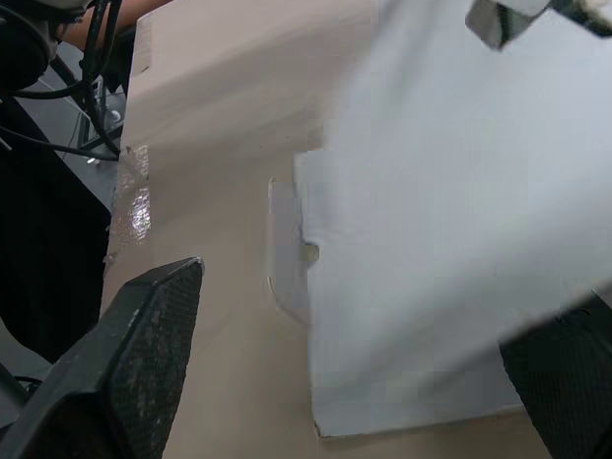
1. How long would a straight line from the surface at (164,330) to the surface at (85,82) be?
281 millimetres
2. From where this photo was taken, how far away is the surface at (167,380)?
73 millimetres
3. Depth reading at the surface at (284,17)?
355 millimetres
